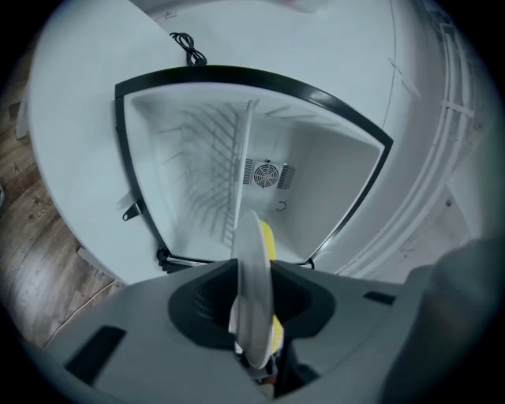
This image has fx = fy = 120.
> Is the fan grille small enough across to fit a 0.11 m opening?
A. Yes
B. No
A
